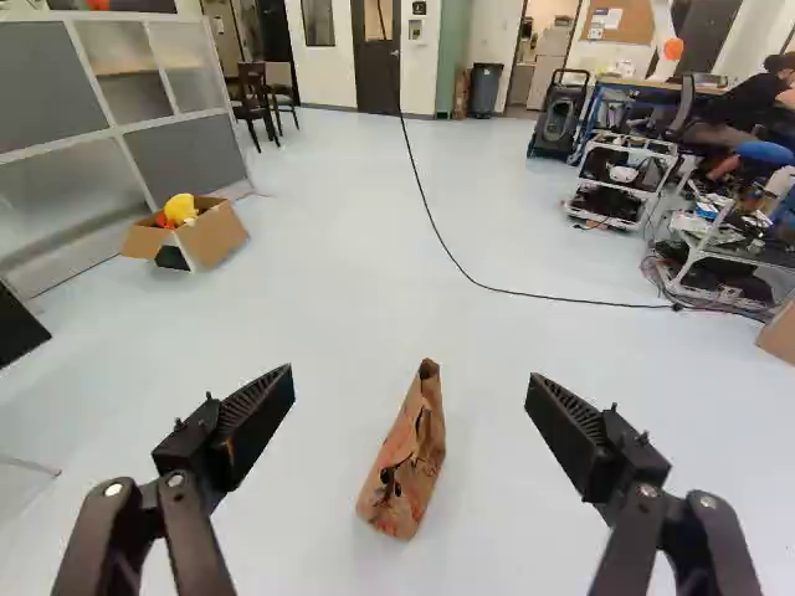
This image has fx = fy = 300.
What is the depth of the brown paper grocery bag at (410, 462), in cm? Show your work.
Physical span ≈ 39.3 cm
Endpoints: (380, 529), (442, 395)
Span in the image = √((442 - 380)² + (529 - 395)²) = 148 px
Depth = focal length × physical span / span in the image = 300 × 39.3 / 148 = 79.7 cm
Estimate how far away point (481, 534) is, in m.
0.820
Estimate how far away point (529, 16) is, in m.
5.997
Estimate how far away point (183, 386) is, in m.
1.169
